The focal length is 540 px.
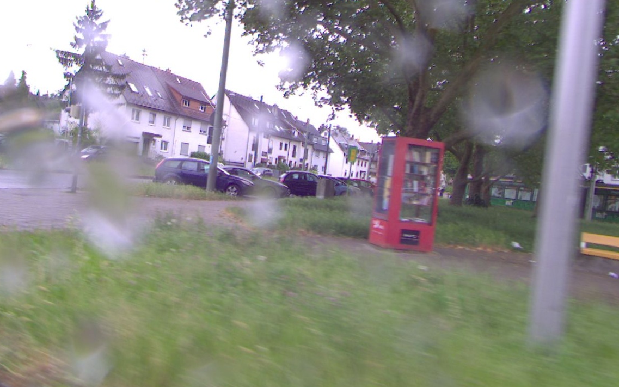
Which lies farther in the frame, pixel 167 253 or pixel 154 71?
pixel 154 71

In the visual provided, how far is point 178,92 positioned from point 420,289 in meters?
63.4

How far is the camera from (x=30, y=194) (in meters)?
14.8

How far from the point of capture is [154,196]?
18467mm

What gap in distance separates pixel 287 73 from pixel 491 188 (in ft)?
126

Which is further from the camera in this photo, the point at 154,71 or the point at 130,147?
the point at 154,71

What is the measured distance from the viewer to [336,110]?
21030 mm

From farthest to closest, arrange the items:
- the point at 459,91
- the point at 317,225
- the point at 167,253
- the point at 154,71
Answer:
the point at 154,71 > the point at 459,91 > the point at 317,225 > the point at 167,253

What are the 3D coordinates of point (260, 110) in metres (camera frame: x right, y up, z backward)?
(-7.24, 11.48, -77.03)

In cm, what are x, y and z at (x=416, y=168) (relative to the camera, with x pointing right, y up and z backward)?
(210, 50, -1127)

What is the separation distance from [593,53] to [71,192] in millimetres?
15759

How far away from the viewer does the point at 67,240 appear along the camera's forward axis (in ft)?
21.7

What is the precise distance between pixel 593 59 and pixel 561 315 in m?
1.82

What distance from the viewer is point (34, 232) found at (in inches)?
289

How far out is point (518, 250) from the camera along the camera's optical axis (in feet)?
45.8

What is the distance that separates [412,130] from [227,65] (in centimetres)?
744

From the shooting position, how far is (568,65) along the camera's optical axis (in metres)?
4.32

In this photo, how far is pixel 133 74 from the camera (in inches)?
2359

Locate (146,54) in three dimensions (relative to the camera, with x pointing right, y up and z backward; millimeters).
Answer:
(-20751, 17067, -65624)

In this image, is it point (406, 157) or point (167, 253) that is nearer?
point (167, 253)

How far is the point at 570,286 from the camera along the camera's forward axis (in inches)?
171

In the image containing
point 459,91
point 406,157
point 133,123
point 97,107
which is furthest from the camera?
point 133,123

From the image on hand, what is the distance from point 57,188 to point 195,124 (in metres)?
50.2
